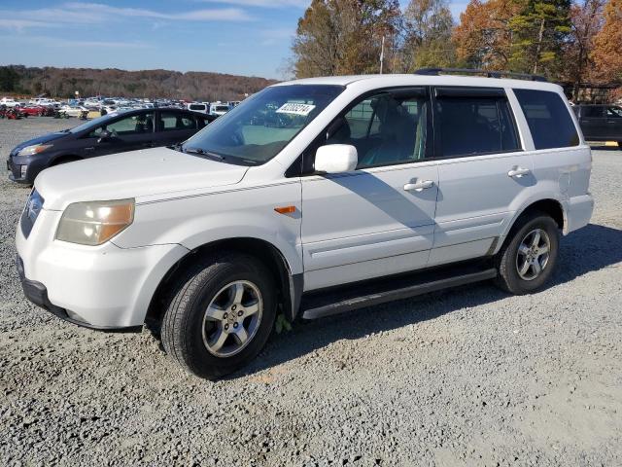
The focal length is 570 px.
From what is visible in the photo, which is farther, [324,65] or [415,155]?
[324,65]

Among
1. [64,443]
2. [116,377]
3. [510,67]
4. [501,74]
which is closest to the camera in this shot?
[64,443]

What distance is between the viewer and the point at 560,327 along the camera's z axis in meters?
4.54

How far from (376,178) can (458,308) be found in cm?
160

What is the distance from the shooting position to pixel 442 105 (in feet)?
14.7

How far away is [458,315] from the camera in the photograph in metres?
4.72

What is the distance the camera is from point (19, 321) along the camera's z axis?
13.9 ft

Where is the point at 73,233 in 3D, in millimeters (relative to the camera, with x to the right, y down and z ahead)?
(-1336, -3, 3184)

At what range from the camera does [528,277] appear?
5.26 m

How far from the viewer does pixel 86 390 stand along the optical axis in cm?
338

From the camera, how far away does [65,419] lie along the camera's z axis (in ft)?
10.1

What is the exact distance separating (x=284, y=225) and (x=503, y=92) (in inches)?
101

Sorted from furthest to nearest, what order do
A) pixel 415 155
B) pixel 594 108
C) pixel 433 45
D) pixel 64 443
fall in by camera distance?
pixel 433 45
pixel 594 108
pixel 415 155
pixel 64 443

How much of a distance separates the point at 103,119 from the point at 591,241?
27.6ft

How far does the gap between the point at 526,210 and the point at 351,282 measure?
6.61 feet

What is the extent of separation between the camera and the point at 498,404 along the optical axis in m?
3.39

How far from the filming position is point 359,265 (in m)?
4.04

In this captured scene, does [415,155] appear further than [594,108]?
No

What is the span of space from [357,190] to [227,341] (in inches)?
52.1

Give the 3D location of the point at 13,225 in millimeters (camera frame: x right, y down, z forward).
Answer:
(-3730, -103, 7090)

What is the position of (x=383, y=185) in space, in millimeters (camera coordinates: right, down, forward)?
(511, -340, 4000)

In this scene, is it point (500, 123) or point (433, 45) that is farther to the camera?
point (433, 45)

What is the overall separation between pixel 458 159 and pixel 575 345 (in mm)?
1658
